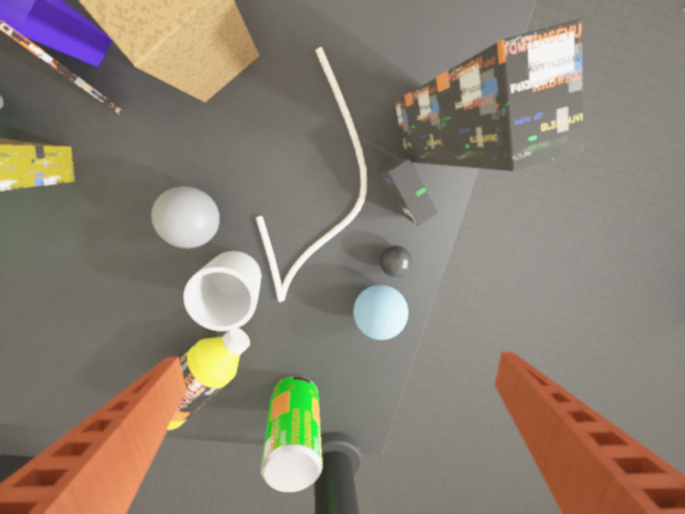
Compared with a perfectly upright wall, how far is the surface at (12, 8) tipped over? Approximately 90 degrees.
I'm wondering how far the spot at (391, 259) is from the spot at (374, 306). Approximately 59 mm.
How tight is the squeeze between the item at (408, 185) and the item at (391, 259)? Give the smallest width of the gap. Approximately 33 mm.
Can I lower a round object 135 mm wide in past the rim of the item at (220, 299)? No.
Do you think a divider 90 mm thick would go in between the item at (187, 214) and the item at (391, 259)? Yes.
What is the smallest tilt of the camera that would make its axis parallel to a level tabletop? Approximately 71 degrees.
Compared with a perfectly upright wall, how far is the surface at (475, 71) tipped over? Approximately 0 degrees.
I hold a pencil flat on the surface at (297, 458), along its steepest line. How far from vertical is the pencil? Approximately 90 degrees.
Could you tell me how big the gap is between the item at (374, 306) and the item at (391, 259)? Approximately 13 mm.
